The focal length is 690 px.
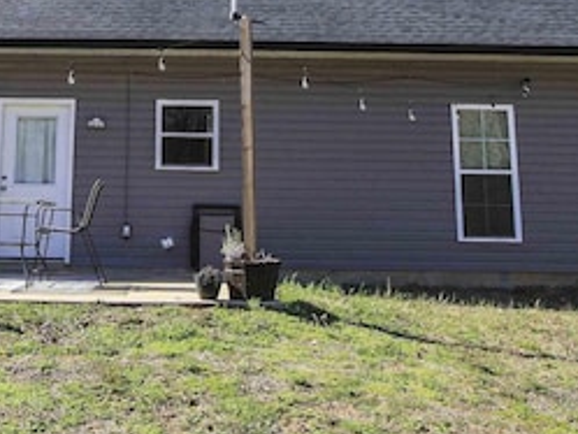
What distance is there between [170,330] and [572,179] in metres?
5.89

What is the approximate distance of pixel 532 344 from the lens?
17.8ft

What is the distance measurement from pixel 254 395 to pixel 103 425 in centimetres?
80

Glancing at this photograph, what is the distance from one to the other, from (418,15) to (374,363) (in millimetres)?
5532

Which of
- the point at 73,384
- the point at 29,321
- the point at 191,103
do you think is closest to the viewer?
the point at 73,384

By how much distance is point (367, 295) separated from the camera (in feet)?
23.4

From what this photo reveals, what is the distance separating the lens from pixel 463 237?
8568mm

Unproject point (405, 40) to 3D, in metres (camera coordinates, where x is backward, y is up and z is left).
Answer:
(-8.02, 2.03, -1.29)

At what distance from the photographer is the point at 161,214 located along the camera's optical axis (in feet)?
26.1

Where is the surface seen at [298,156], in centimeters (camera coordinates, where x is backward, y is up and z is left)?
(-823, 73, -8)

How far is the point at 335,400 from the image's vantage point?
362 centimetres

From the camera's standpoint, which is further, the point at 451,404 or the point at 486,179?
the point at 486,179

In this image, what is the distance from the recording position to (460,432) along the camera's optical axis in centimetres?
342

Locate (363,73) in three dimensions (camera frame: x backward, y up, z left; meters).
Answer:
(-8.37, 1.74, -0.86)

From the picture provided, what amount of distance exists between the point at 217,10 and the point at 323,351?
524cm

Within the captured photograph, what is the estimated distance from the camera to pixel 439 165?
8.54m

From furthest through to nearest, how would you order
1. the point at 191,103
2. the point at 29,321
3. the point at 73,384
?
the point at 191,103 > the point at 29,321 > the point at 73,384

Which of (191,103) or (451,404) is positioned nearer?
(451,404)

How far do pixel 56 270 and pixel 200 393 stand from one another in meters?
4.37

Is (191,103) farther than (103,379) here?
Yes

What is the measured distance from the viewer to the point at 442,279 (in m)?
8.43

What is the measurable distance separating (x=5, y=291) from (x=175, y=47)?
3.45 m

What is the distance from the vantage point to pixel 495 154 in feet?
28.5
